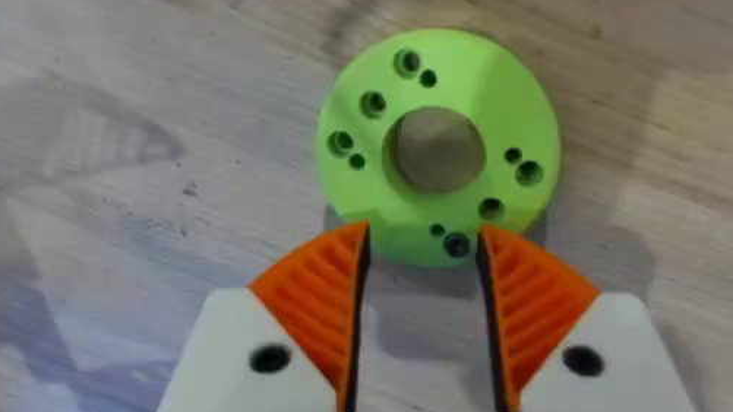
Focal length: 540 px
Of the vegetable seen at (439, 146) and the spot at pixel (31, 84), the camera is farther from the spot at pixel (31, 84).
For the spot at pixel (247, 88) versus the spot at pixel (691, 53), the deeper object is the spot at pixel (247, 88).
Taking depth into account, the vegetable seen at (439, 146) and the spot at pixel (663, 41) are 9 cm apart.
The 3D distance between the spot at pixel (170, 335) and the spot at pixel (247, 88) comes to 13 cm.
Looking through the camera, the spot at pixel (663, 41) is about 18 cm away.
